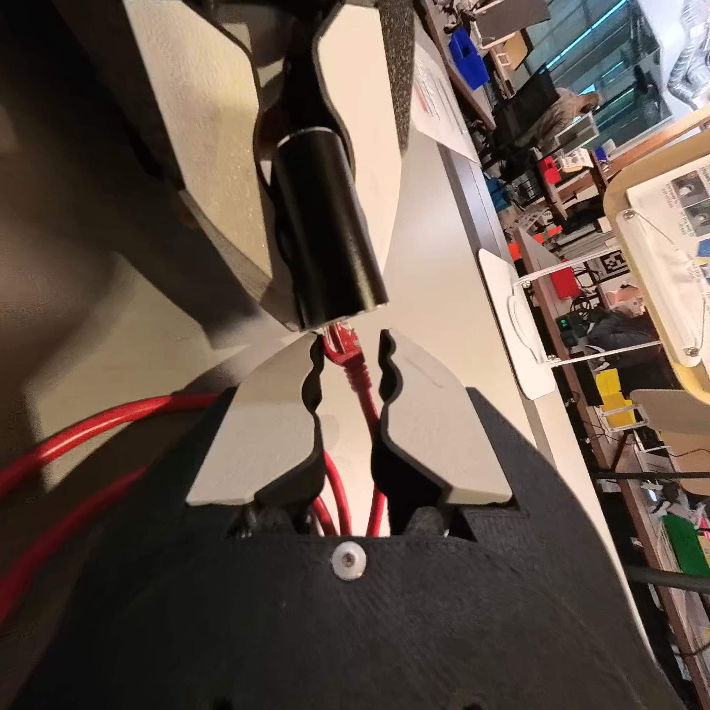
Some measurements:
Camera-to-point at column 403, row 515 range?
I'd estimate 16.5 cm.

Does the point at column 288, row 179 fall at a range of less than 10 cm from the camera?
Yes.

How far back from the lens is the point at column 301, row 196?
Somewhere near 8.3 cm.

How far off is the point at column 370, row 158 from whoever took this picture?
Looks like 10.2 cm.

